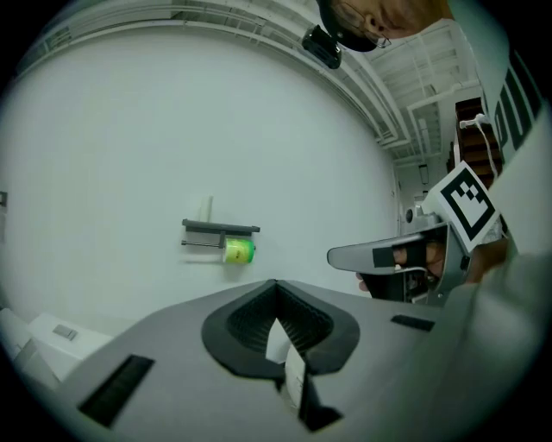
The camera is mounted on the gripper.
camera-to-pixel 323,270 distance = 80.4 centimeters
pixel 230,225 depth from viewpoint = 46.5 centimeters
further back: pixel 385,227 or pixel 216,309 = pixel 385,227
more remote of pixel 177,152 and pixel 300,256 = pixel 300,256
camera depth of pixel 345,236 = 92.5 centimeters
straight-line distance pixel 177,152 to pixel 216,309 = 64.8 centimeters
